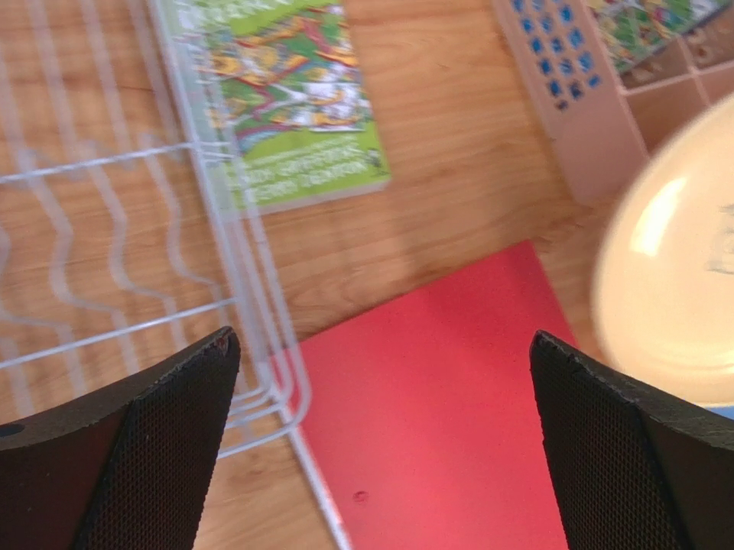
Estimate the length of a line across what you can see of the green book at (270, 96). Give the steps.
True size ~ 12.6 cm
Edge pixels: (195, 116), (361, 73)
Size in the image = sqrt((361 - 195)**2 + (116 - 73)**2) = 171 px
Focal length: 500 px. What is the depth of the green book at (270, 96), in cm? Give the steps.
Distance from the camera = focal length * true size / size in the image = 500 * 12.6 / 171 = 36.8 cm
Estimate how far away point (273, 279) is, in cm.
36.1
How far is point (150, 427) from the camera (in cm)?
9.3
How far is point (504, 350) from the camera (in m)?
0.402
